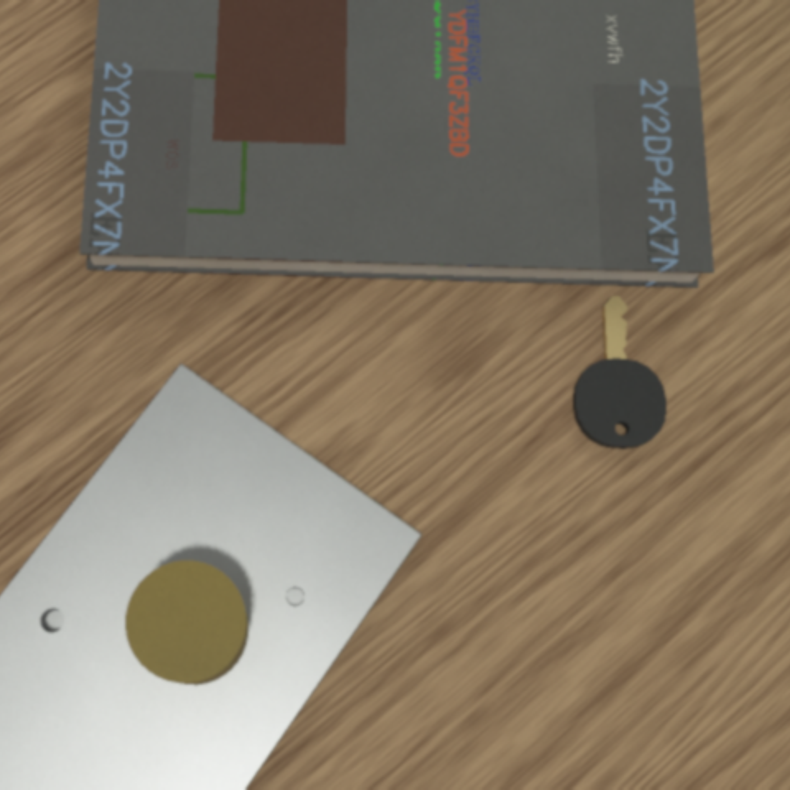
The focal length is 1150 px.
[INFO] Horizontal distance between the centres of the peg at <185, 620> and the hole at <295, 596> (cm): 2.8
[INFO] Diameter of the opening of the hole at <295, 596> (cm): 0.5
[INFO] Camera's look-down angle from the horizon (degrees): 74
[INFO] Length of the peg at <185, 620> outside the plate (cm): 3.6
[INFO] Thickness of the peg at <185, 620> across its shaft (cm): 2.9
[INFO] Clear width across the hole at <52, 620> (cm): 0.7
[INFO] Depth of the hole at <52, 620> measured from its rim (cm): 0.8
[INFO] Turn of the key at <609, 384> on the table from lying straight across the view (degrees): 90
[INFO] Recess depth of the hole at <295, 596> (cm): 0.3
